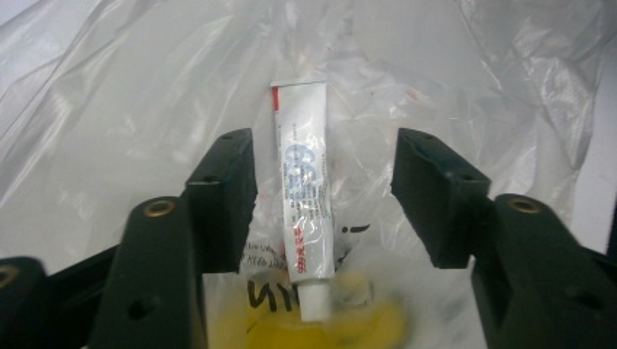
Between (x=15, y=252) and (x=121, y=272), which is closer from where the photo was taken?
(x=121, y=272)

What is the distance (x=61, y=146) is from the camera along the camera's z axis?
0.592 ft

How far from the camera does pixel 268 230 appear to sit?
167 mm

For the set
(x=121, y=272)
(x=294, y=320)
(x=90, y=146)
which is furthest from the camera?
(x=90, y=146)

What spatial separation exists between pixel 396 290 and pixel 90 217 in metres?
0.166

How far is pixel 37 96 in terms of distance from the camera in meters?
0.186

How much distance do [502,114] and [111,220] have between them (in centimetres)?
23.6

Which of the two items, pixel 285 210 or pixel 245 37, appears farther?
pixel 245 37

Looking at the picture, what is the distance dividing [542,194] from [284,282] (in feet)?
0.508

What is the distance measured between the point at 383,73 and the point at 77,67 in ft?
0.618

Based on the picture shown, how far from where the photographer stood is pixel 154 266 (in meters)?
0.063

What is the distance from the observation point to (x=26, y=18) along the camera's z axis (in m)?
0.196

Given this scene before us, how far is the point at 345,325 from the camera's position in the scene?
15.1 cm

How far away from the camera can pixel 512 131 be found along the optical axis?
0.191 meters

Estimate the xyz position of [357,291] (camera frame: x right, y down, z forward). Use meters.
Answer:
(0.024, 0.058, 0.156)

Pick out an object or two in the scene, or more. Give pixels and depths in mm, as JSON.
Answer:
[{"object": "small white tube", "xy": [303, 189], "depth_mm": 163}]

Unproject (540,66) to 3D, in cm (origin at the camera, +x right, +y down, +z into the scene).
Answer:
(15.2, -7.1, 20.5)

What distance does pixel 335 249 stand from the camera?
15.7cm
